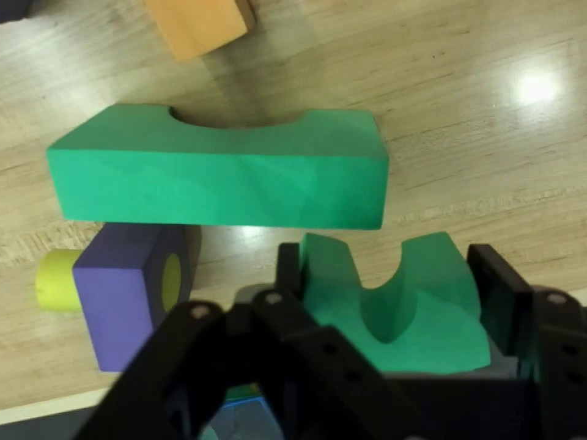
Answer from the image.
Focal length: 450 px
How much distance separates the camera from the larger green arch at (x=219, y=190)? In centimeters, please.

20.7 centimeters

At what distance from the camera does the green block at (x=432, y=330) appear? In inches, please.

5.7 inches

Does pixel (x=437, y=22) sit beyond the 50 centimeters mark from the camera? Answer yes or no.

No

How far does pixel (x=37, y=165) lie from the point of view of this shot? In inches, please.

11.6 inches

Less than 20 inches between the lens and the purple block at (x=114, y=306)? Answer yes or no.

Yes

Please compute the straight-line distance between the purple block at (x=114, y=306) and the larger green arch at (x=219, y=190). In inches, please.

3.7 inches

